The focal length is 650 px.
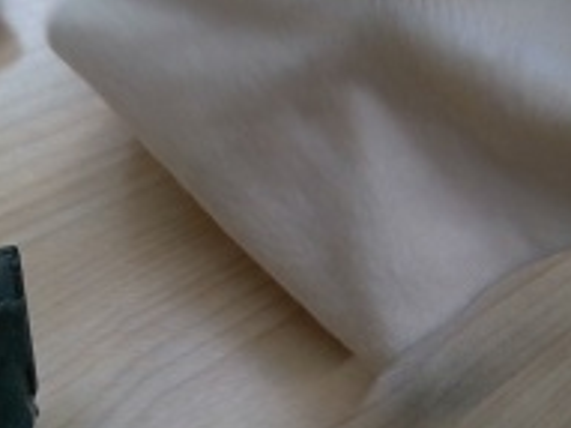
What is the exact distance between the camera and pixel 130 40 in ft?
0.337

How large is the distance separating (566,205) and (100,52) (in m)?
0.075

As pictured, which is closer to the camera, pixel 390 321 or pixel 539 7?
pixel 539 7

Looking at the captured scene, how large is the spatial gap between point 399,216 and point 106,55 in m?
0.053

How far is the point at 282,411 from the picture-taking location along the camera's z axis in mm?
112

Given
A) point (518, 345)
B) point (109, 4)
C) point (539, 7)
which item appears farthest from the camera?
point (518, 345)

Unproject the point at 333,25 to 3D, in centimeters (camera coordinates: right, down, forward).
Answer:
(0.6, -2.5, 9.0)

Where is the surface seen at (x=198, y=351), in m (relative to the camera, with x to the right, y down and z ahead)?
(-0.016, 0.025, 0.117)

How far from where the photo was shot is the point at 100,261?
0.126 m

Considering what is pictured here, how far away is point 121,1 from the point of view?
10.2 centimetres

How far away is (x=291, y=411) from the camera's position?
0.112m

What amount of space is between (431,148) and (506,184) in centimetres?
1.2

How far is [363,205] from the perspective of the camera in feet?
0.327

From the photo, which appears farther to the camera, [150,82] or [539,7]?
[150,82]

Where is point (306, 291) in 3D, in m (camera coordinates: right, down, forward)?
(0.004, 0.014, 0.112)

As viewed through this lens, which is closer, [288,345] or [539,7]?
[539,7]

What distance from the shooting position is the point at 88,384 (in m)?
0.111

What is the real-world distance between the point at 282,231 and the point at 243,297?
0.022 m

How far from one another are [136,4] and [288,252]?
0.150ft

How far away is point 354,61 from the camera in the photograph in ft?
0.300

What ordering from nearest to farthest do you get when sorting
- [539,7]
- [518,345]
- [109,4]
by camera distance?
[539,7]
[109,4]
[518,345]

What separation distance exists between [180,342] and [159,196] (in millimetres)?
34

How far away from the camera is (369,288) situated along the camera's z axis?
0.104 meters
